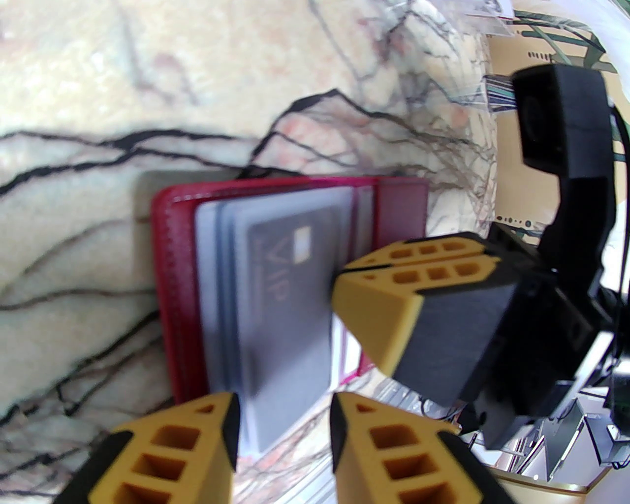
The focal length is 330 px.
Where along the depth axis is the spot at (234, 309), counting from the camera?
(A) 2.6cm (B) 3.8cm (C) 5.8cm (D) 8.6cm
D
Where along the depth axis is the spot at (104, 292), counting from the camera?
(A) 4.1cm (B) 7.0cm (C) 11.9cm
B
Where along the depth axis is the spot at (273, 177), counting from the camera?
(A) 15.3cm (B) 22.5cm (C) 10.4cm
C
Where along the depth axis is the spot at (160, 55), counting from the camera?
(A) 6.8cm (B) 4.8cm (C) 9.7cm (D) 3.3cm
A
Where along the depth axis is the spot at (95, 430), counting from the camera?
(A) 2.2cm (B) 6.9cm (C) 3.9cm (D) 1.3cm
B
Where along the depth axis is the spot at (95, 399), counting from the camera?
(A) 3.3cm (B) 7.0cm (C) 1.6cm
B
